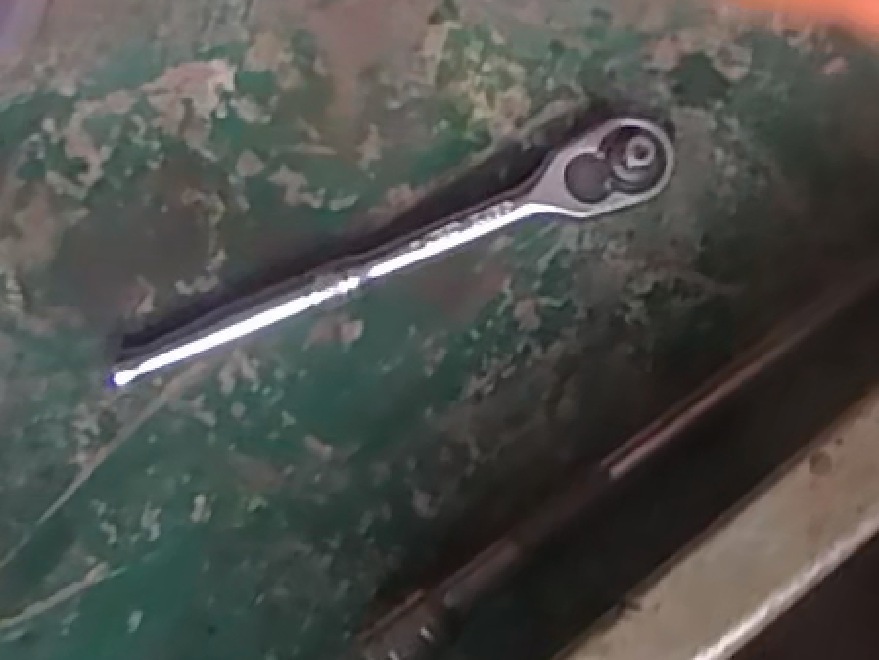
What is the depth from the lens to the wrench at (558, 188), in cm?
38.1
